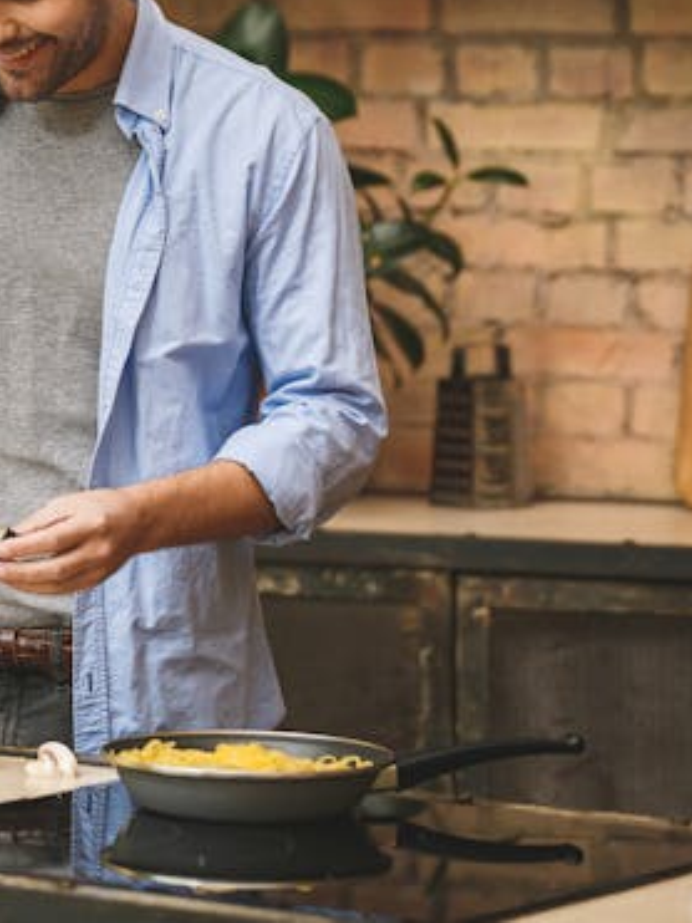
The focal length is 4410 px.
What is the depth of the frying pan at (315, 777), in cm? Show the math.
Endpoints: (104, 753), (581, 753)
True span ≈ 38.8 cm
Span in the image = 581 - 104 = 477 px
Distance = focal length × true span / span in the image = 4410 × 38.8 / 477 = 358.7 cm
